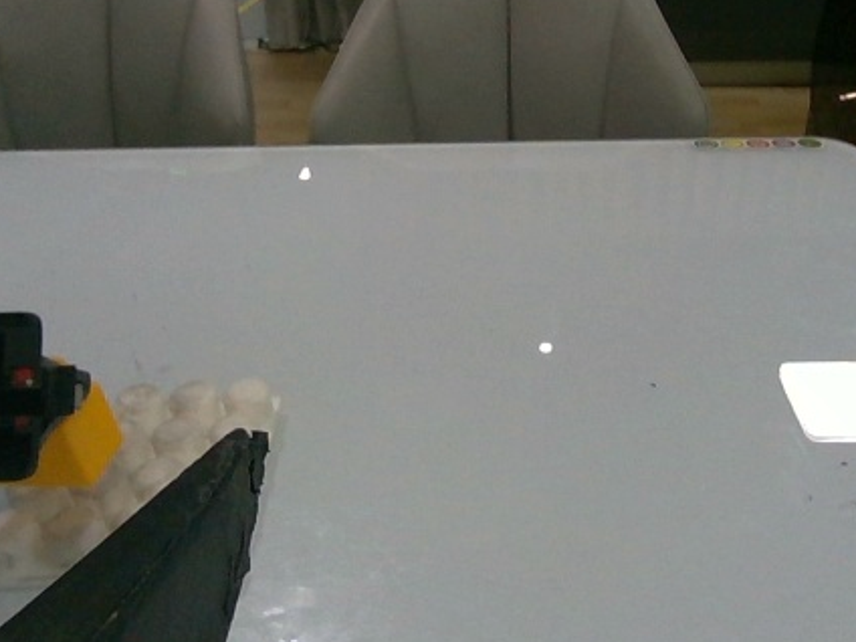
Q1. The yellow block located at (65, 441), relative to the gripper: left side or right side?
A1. Left

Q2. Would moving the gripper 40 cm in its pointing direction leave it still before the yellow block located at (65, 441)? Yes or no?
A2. No

